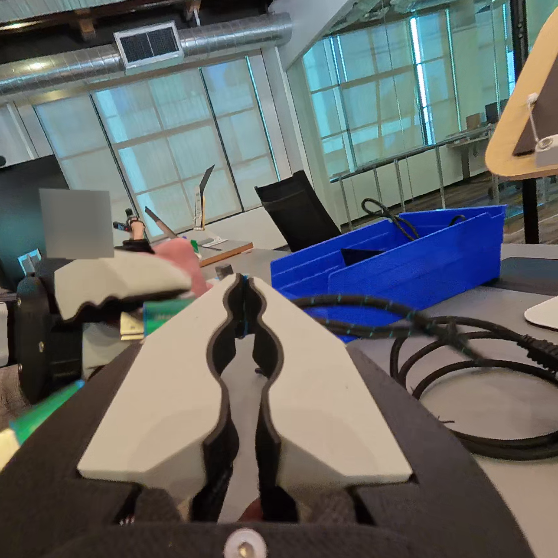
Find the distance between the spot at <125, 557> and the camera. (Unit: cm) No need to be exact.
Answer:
roughly 4 centimeters
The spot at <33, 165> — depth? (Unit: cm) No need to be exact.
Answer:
roughly 316 centimeters
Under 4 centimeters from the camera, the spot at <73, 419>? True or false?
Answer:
false
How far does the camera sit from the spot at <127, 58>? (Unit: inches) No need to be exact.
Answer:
roughly 157 inches
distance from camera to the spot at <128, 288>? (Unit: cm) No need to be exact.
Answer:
roughly 13 centimeters
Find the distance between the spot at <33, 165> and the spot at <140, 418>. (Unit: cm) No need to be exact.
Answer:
roughly 398 centimeters
